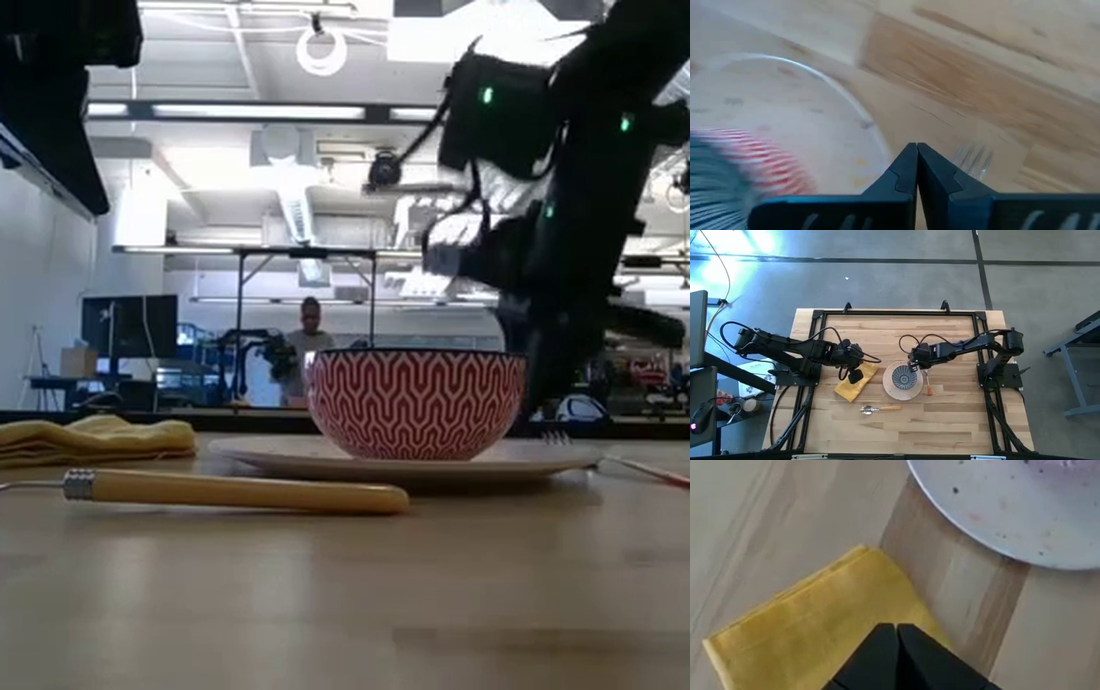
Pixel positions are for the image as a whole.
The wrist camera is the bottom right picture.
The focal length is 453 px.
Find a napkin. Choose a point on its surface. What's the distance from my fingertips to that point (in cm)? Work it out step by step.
Where the fingertips would meet: at (904, 648), depth ≈ 11.0 cm
Napkin: at (789, 662), depth ≈ 24.3 cm
Forward = object depth - fingertip depth = 24.3 - 11.0 = 13.3 cm
Right of the fingertips ≈ -4.9 cm
Down from the fingertips ≈ 3.1 cm
Straight-line distance = √(forward² + right² + down²) = √(13.3² + (-4.9)² + 3.1²) = 14.5 cm
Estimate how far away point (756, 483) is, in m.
0.282
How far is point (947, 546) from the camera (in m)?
0.272
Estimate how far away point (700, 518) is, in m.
0.276
